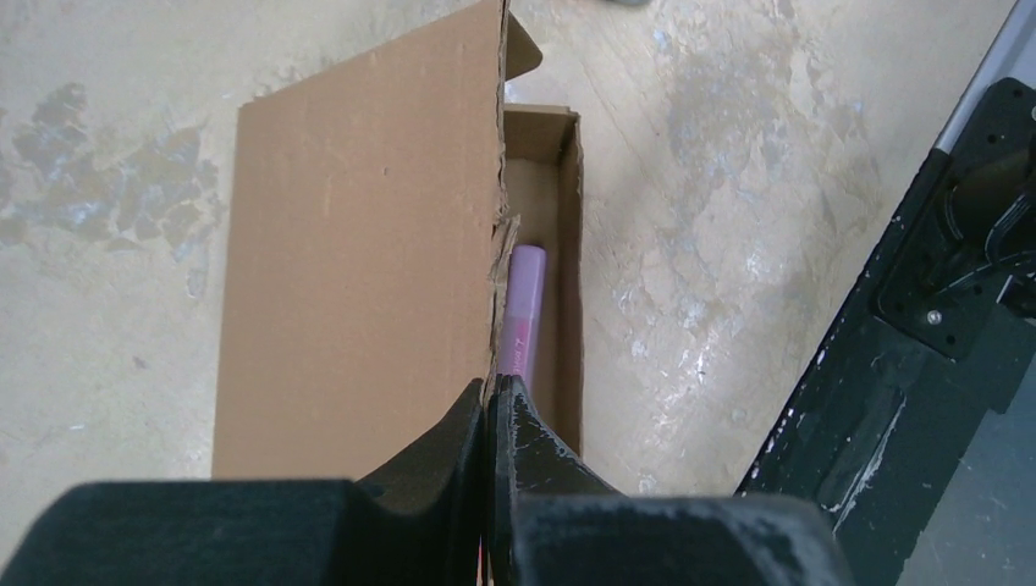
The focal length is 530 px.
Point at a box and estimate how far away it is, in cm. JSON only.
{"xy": [375, 213], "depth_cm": 21.7}
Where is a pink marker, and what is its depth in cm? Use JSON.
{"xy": [523, 274], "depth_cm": 33.0}
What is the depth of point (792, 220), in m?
0.364
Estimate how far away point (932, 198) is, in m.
0.360
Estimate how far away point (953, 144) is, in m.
0.373
